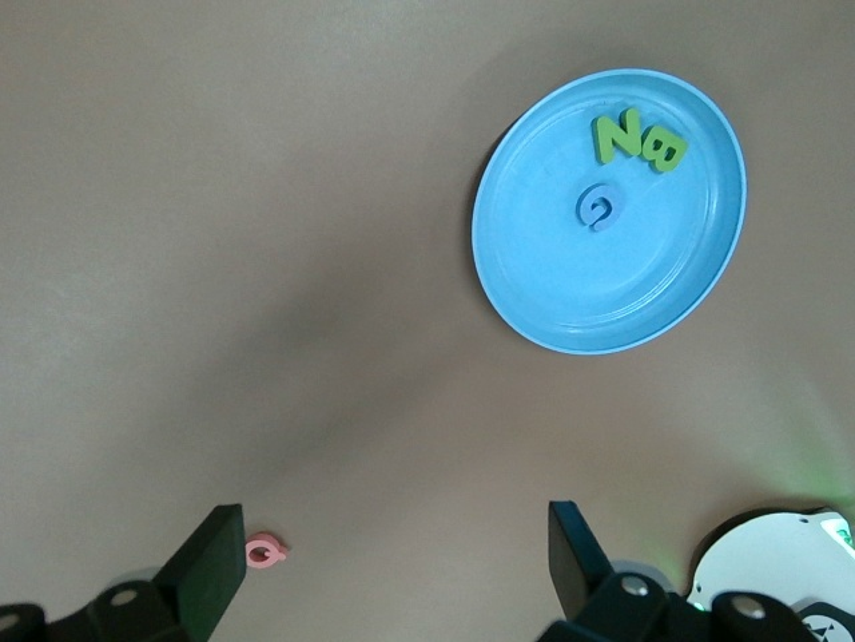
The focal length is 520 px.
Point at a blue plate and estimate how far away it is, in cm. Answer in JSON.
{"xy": [561, 288], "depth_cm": 39.0}
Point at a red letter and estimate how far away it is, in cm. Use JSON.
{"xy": [267, 550], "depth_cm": 45.6}
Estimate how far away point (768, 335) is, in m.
0.43
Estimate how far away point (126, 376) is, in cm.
38.5
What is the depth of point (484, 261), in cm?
36.1
